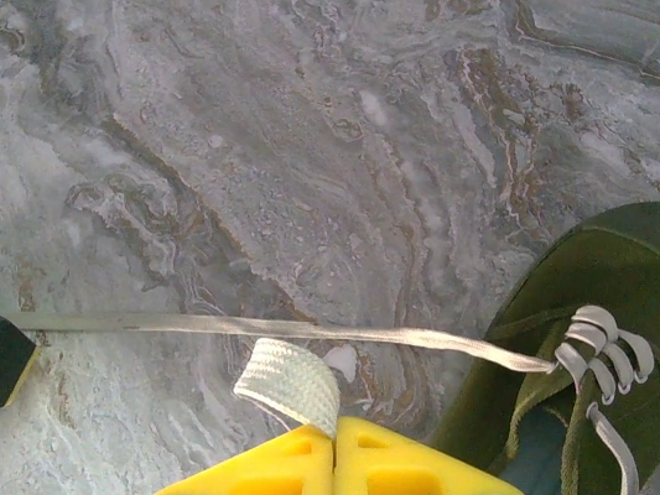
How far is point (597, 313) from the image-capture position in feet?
0.728

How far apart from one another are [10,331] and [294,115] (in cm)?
22.1

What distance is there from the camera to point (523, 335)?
244 millimetres

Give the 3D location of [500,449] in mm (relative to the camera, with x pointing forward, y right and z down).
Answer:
(223, 80, 95)

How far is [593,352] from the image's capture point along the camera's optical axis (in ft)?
0.673

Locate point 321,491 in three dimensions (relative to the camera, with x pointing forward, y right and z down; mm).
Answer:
(65, -1, 34)

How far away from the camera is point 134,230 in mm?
324

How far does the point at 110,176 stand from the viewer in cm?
34.2

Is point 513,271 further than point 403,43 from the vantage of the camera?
No

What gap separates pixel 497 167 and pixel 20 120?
353 mm

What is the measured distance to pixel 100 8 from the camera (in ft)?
1.334

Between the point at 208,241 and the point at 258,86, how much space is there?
12.8 centimetres

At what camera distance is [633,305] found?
236 mm

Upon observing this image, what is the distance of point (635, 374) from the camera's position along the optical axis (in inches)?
8.41

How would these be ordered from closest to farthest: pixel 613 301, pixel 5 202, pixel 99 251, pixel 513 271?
pixel 613 301 < pixel 513 271 < pixel 99 251 < pixel 5 202

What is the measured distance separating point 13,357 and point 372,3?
34.7 cm

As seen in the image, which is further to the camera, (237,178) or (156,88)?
(156,88)

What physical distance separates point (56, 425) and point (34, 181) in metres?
0.174

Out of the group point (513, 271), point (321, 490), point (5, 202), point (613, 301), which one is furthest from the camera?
point (5, 202)

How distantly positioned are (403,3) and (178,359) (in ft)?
1.026

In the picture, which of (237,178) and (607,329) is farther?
(237,178)

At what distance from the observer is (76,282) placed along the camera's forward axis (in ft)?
1.028

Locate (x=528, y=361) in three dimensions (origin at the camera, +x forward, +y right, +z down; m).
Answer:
(0.219, 0.090, 0.052)
